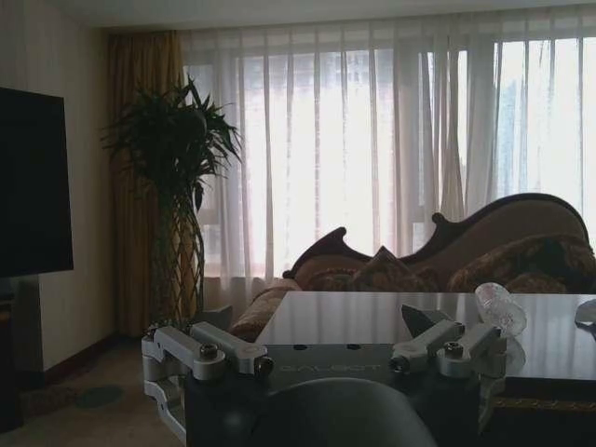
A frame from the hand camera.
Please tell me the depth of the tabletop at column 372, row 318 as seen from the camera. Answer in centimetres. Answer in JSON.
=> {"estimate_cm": 67.3}
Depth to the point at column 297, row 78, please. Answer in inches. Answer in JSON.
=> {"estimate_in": 104.9}
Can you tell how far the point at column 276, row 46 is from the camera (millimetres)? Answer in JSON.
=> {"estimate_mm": 2666}
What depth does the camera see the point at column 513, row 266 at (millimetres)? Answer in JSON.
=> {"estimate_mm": 1763}
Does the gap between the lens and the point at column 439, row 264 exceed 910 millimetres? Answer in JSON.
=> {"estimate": true}
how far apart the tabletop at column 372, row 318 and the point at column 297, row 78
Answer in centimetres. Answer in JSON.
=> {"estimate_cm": 235.6}
